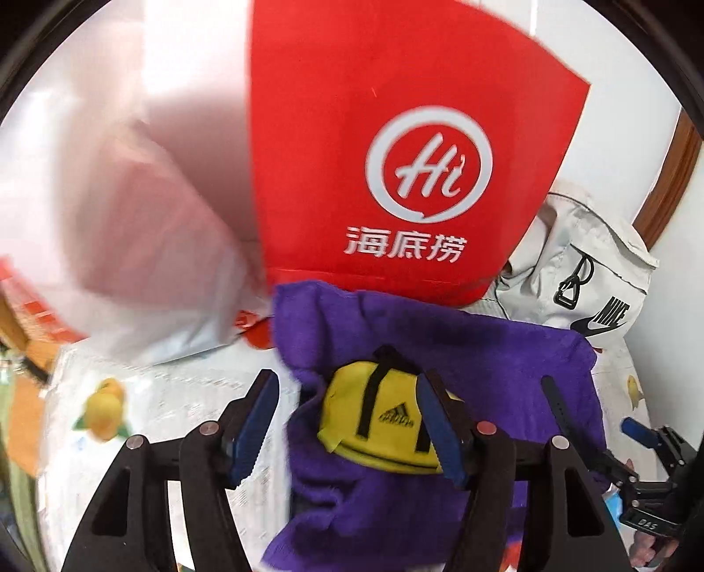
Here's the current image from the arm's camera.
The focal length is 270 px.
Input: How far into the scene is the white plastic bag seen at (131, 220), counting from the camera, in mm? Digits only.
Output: 105
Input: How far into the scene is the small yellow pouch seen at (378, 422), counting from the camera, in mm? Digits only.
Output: 183
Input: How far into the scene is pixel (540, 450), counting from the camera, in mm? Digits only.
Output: 62
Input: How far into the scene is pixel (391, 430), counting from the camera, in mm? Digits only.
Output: 180
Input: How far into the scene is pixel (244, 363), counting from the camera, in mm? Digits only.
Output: 220
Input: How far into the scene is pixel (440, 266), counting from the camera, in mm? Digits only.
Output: 221
